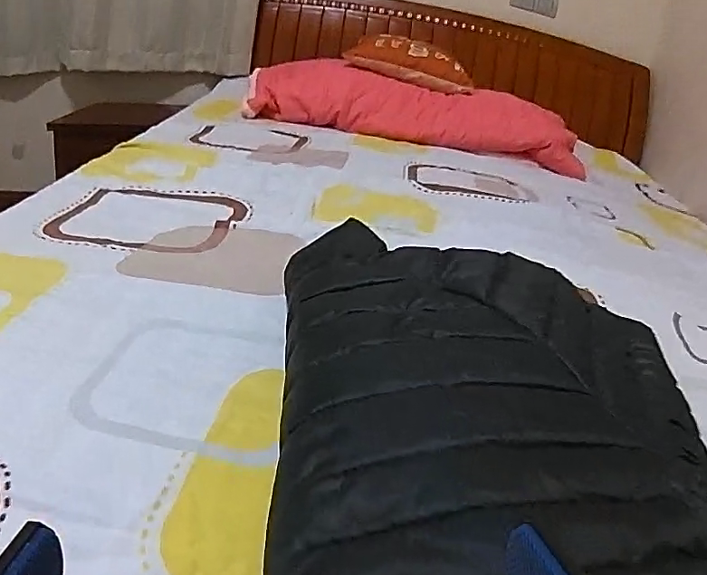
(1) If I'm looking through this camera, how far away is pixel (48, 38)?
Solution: 1760 mm
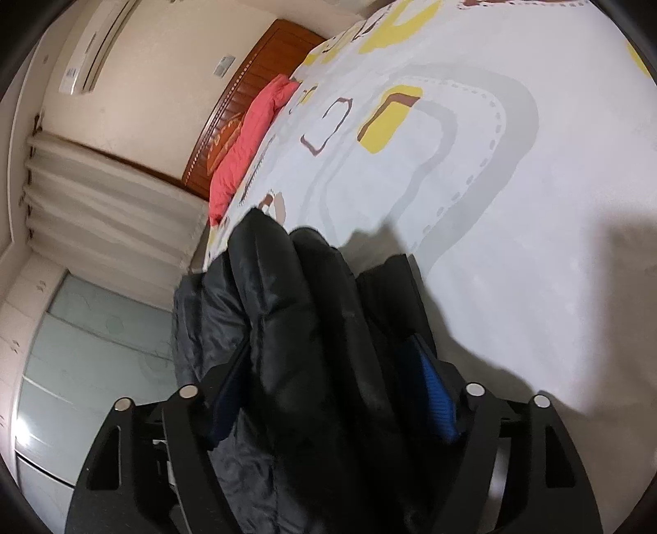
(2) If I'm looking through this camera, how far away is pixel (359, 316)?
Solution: 108 mm
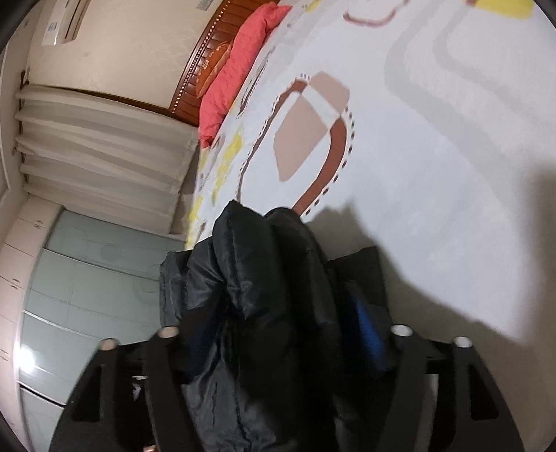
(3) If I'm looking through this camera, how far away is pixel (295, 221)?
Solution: 135 mm
